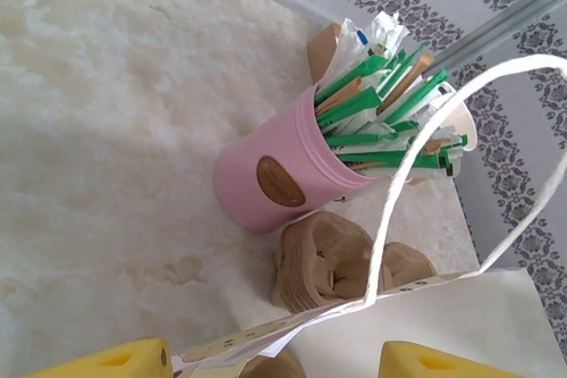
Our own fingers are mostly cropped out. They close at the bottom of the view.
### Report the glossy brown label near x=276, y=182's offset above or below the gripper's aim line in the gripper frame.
Down by 9.7 cm.

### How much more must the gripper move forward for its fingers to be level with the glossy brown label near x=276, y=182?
About 30.9 cm.

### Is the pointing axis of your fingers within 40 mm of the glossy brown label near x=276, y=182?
No.

